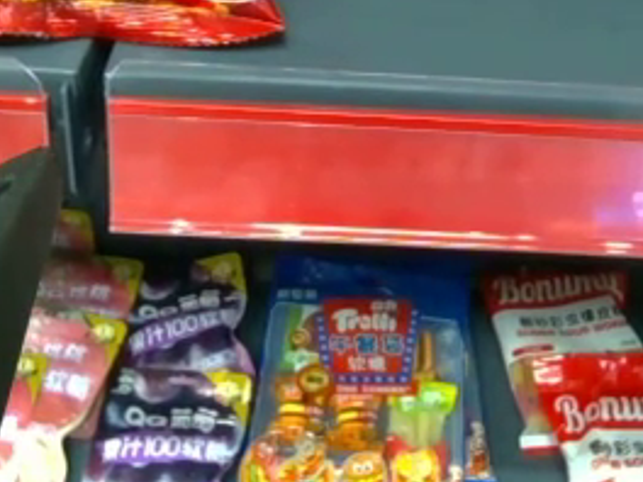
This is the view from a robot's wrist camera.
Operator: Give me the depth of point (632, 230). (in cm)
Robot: approx. 20.7 centimetres
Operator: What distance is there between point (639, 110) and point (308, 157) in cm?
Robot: approx. 8.4 centimetres
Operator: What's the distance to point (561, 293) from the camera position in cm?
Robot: approx. 58.7 centimetres
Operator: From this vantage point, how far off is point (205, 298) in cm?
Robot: approx. 58.1 centimetres
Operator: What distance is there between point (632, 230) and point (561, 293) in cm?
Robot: approx. 39.3 centimetres
